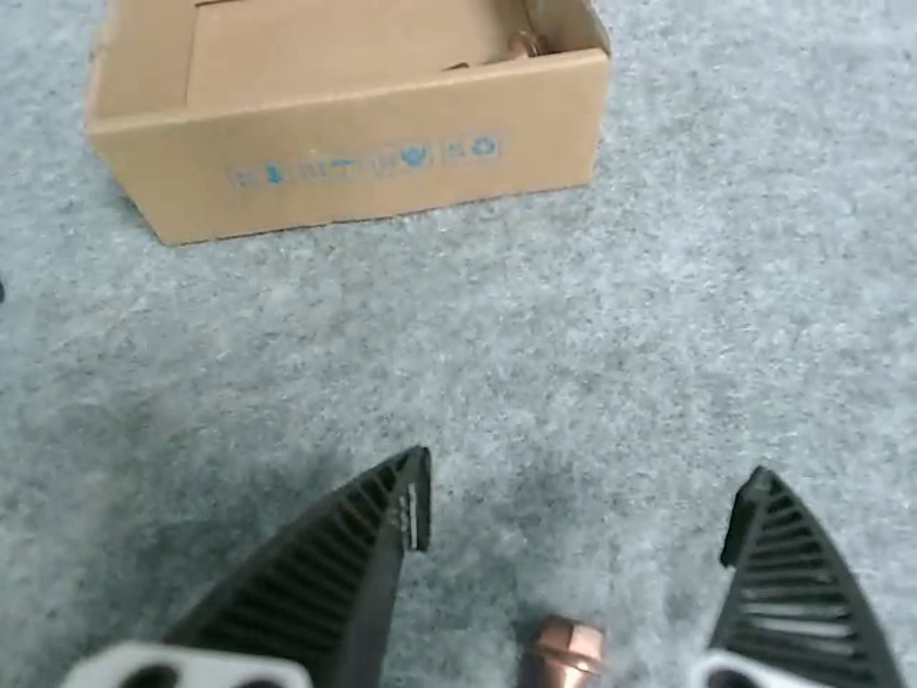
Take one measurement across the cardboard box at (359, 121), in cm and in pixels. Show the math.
True span ≈ 15.3 cm
Edge pixels: (86, 121), (601, 121)
Apparent span = 601 - 86 = 515 px
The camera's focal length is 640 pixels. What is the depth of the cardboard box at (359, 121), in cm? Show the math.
Distance from the camera = focal length × true span / apparent span = 640 × 15.3 / 515 = 19.0 cm
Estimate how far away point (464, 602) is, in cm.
16.0
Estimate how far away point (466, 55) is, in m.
0.27
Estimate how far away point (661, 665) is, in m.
0.15
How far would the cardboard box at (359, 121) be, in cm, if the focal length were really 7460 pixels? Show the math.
Distance from the camera = focal length × true span / apparent span = 7460 × 15.3 / 515 = 221.6 cm
